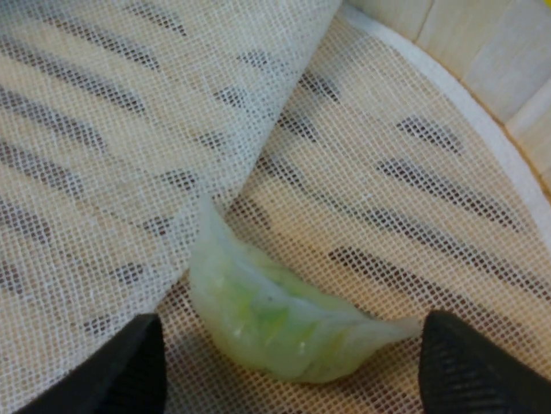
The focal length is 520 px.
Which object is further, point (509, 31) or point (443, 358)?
point (509, 31)

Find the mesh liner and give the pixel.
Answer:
(40,143)

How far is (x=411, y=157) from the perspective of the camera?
0.15 metres

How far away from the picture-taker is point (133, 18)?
156 millimetres

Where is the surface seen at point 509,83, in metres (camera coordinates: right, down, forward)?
(0.064, -0.034, 0.144)

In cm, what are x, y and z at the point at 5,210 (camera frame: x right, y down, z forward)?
(-7.0, 0.1, 13.6)

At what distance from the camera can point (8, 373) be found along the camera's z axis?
123 mm

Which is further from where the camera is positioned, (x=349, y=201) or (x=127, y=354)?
(x=349, y=201)

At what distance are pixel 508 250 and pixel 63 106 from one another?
12.8cm

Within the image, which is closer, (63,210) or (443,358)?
(443,358)

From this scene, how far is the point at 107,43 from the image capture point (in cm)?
15.3

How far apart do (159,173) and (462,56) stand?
3.62 inches

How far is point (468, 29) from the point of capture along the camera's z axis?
0.475 ft

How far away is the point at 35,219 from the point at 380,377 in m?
0.10

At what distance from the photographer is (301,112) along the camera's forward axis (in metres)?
0.15

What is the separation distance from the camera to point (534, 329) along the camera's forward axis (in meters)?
0.13

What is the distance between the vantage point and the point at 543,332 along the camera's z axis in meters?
0.13

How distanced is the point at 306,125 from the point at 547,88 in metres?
0.06
